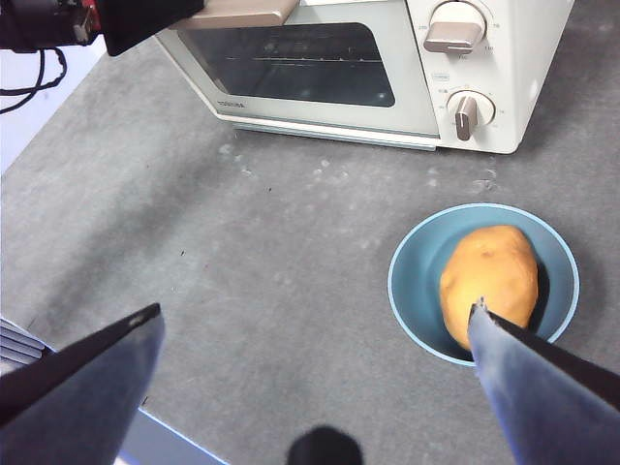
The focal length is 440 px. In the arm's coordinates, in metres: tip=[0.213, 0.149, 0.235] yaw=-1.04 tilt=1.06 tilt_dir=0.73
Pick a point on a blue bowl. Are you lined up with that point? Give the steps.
Blue bowl: at (420, 257)
Spot straight below the gripper: (423, 456)
Error right in the picture: about 0.023 m
Error up in the picture: about 0.136 m
Picture right, in the arm's axes = (cos(yaw), sin(yaw)) = (cos(-1.04), sin(-1.04)) = (0.506, -0.862)
Picture up, in the arm's axes = (-sin(yaw), cos(yaw)) = (0.862, 0.506)
Move = error right * picture right + error up * picture up = 0.023 * (0.506, -0.862) + 0.136 * (0.862, 0.506) = (0.129, 0.049) m
Target = tip + move = (0.213, 0.149) + (0.129, 0.049) = (0.342, 0.198) m
Distance to move = sqrt(0.129^2 + 0.049^2) = 0.138 m
Lined up (within 0.02 m)? 0.138 >= 0.02, so no
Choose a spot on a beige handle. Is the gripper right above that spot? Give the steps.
Beige handle: at (272, 15)
Spot straight below the gripper: (423, 456)
Error right in the picture: about -0.043 m
Error up in the picture: about 0.253 m
Picture right, in the arm's axes = (cos(yaw), sin(yaw)) = (cos(-1.04), sin(-1.04)) = (0.506, -0.862)
Picture up, in the arm's axes = (-sin(yaw), cos(yaw)) = (0.862, 0.506)
Move = error right * picture right + error up * picture up = -0.043 * (0.506, -0.862) + 0.253 * (0.862, 0.506) = (0.196, 0.165) m
Target = tip + move = (0.213, 0.149) + (0.196, 0.165) = (0.409, 0.314) m
Distance to move = sqrt(0.196^2 + 0.165^2) = 0.256 m
Lined up (within 0.02 m)? 0.256 >= 0.02, so no
